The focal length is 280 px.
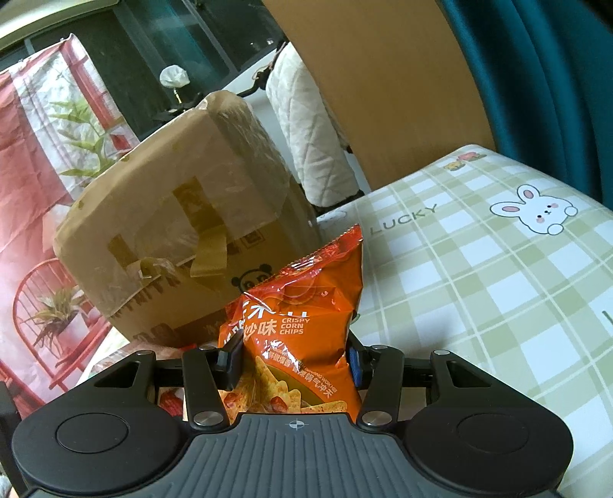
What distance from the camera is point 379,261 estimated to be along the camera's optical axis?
300mm

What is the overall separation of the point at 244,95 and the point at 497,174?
4.223 ft

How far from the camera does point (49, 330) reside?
77.0 cm

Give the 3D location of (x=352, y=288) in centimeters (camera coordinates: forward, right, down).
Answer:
(13.2, 2.8, 0.9)

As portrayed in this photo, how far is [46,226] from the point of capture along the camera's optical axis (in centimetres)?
77.7

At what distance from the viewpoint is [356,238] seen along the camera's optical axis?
149 mm

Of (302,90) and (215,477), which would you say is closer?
(215,477)

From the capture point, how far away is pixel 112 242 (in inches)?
10.67

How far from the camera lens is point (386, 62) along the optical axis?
42.1 cm

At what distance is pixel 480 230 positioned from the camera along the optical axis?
0.799 ft

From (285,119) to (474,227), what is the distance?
0.680 m

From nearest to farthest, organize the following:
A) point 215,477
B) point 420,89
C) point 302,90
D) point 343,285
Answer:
point 215,477 → point 343,285 → point 420,89 → point 302,90

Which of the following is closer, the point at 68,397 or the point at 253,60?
the point at 68,397

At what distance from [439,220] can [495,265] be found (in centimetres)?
10.9

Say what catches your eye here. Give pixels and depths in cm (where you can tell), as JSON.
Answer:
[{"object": "table", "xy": [479, 268], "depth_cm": 21.1}, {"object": "wooden panel", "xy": [383, 77], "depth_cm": 44.7}, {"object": "teal curtain", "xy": [536, 77]}]

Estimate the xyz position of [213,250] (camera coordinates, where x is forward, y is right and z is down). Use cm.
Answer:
(24.2, -6.8, -1.6)

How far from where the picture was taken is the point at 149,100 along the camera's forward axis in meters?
1.520

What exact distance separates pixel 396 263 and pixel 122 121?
1281 millimetres
